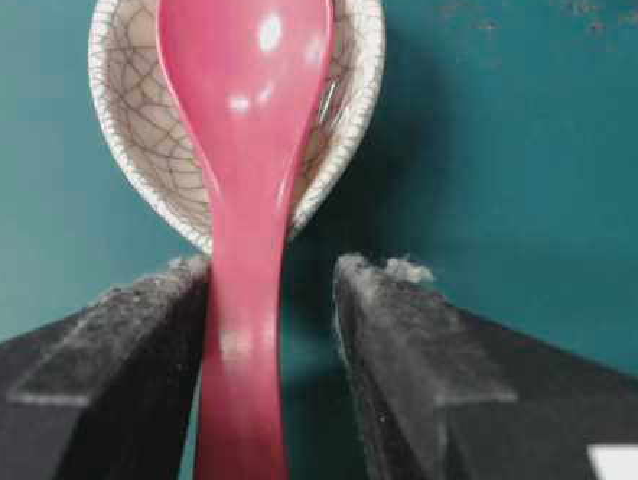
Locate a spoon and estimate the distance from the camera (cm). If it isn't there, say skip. (247, 166), 18.5 centimeters
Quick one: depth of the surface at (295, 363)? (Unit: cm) The estimated depth of the surface at (295, 363) from the camera is 18.4 centimeters.
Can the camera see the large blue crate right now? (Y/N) N
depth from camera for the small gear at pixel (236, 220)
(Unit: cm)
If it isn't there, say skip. skip
